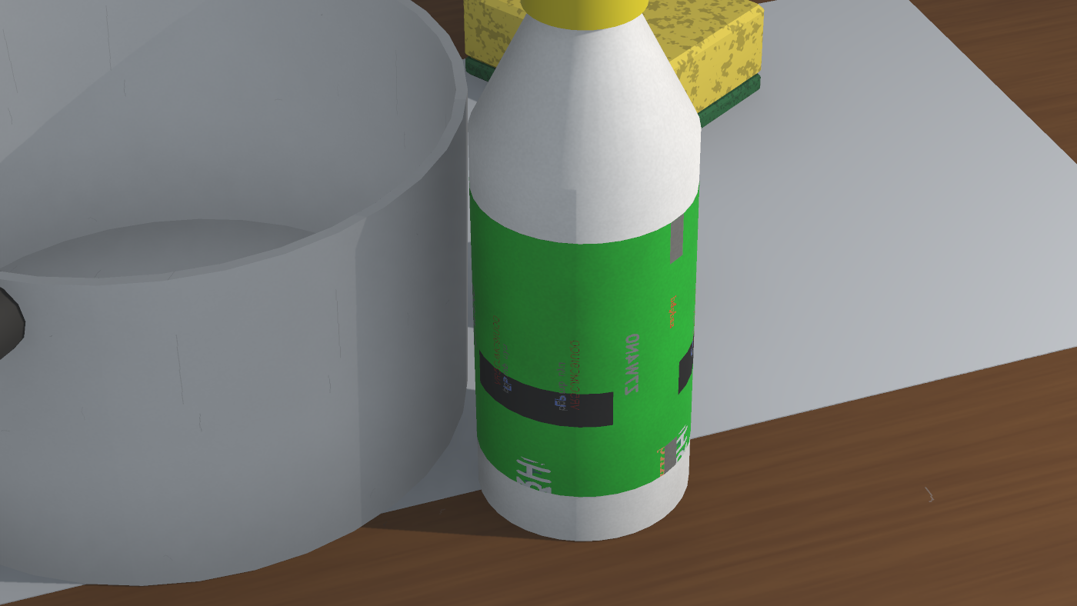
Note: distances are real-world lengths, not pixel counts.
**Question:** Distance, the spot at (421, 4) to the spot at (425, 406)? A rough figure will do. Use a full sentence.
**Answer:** In the real scene, the spot at (421, 4) and the spot at (425, 406) are separated by 264 millimeters, point to point.

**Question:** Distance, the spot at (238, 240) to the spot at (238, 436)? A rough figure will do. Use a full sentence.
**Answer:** In the real scene, the spot at (238, 240) and the spot at (238, 436) are separated by 152 millimeters, point to point.

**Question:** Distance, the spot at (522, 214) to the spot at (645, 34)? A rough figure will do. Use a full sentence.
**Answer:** In the real scene, the spot at (522, 214) and the spot at (645, 34) are separated by 51 millimeters, point to point.

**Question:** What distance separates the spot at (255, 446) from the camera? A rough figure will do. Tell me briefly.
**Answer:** The depth of the spot at (255, 446) is 588 millimeters.

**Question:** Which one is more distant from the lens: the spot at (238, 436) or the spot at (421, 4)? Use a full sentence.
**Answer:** Of the pair the spot at (238, 436) and the spot at (421, 4), the one farther out is the spot at (421, 4).

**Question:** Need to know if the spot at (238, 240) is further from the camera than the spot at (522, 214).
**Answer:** yes

